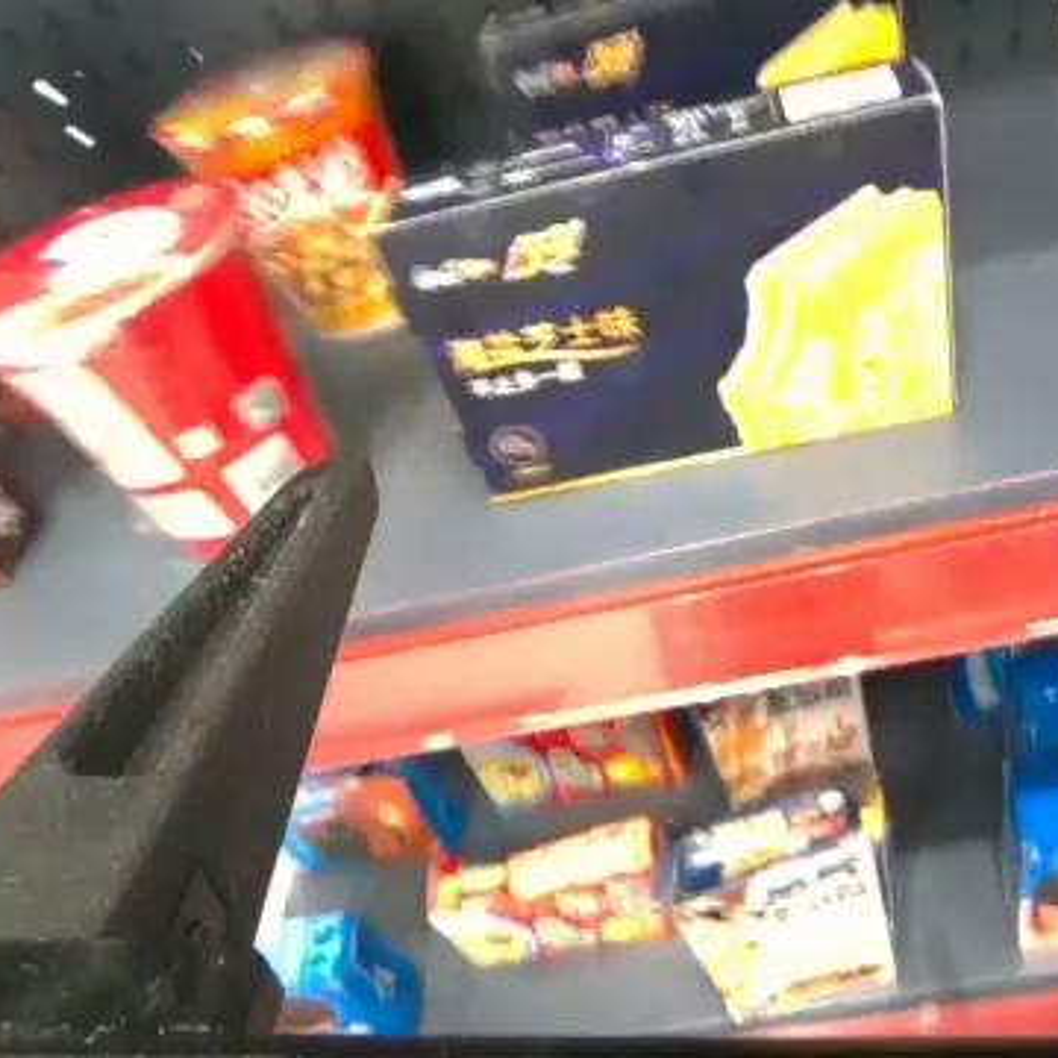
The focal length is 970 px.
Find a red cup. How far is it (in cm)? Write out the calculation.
Position in the image: (121, 318)
Edge pixels: (71, 434), (254, 272)
Span in the image = sqrt((254 - 71)^2 + (434 - 272)^2) = 244 px
True span: about 7.4 cm
Distance = focal length * true span / span in the image = 970 * 7.4 / 244 = 29.4 cm
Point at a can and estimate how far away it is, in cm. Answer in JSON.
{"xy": [277, 127], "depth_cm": 37.2}
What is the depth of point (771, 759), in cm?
61.8
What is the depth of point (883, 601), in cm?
30.6
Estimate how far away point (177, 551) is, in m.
0.36
